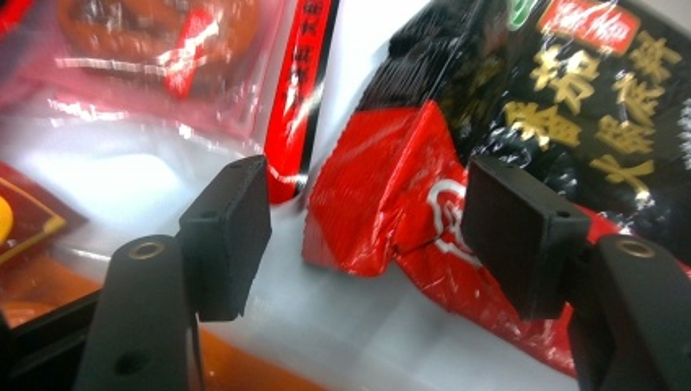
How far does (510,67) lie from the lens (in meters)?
0.124

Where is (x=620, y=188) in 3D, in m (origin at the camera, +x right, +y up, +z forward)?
(0.088, 0.002, 0.112)

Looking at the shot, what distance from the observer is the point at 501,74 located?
0.396 feet

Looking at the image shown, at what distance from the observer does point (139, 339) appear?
0.144 ft

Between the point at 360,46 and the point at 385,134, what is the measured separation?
57 mm

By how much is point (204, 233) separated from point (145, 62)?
2.69 inches

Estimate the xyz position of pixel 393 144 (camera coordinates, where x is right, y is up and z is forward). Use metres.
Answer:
(0.013, 0.014, 0.097)

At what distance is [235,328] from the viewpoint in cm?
10.0

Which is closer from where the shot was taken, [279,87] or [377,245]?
[377,245]

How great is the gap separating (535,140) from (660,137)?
4.3 cm

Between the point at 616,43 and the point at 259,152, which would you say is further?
the point at 616,43

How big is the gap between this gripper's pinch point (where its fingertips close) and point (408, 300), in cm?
4.0

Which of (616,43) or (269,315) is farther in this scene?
(616,43)

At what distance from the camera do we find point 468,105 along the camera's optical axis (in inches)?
4.34

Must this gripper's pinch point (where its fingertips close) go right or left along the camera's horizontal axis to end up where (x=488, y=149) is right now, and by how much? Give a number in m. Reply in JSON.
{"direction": "right", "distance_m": 0.042}

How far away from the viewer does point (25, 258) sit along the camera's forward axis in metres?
0.089

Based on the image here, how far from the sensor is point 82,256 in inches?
3.86

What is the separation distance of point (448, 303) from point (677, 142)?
10.0 centimetres

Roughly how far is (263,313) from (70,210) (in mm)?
63

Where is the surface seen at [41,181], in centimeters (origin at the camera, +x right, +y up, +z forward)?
(-9.1, 0.4, 10.5)

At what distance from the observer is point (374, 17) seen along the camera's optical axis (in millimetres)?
146

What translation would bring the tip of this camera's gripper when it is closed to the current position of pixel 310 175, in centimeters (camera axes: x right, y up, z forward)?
(-1.6, 0.2, 1.1)

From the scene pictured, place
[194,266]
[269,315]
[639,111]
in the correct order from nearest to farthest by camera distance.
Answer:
[194,266], [269,315], [639,111]

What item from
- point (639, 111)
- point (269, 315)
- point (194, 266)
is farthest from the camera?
point (639, 111)

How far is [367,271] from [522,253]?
0.033m

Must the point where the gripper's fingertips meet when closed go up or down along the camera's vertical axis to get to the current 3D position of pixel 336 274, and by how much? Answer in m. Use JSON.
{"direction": "down", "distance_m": 0.029}

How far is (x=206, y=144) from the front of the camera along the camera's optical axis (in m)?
0.111
